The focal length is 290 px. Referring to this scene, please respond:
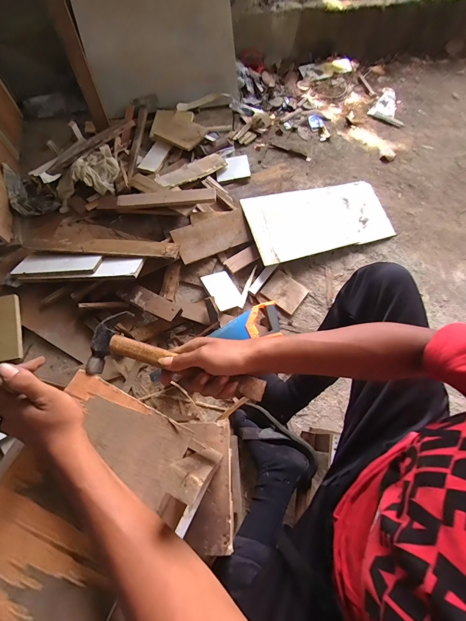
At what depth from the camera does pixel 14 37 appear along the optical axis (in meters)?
1.158

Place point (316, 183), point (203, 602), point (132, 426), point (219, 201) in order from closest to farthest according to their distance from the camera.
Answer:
point (203, 602)
point (132, 426)
point (219, 201)
point (316, 183)

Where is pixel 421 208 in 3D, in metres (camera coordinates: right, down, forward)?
(0.754, -0.406, 1.160)

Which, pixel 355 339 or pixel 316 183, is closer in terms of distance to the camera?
pixel 355 339

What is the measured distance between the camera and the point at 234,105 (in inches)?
50.96

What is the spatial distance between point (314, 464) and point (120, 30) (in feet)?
6.260

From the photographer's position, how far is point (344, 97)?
54.71 inches

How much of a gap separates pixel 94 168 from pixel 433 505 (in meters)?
1.240

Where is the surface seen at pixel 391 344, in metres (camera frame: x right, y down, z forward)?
(0.210, 0.046, 0.385)

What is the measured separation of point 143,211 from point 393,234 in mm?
931

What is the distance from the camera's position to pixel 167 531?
1.005ft

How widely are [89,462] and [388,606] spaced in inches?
12.03

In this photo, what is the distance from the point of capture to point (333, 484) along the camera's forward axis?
503 millimetres

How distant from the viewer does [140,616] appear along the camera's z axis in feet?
0.795

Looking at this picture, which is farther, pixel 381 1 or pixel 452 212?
pixel 381 1

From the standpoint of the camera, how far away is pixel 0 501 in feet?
1.121

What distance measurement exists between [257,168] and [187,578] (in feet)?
4.258

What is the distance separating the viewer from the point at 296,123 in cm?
133.1

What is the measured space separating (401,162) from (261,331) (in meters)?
0.979

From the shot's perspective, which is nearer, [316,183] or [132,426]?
[132,426]

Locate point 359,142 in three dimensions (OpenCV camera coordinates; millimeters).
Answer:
(573, -760, 1314)

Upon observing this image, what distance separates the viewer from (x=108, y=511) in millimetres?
287

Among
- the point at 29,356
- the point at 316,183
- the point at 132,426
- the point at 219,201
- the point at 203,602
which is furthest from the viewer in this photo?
the point at 316,183
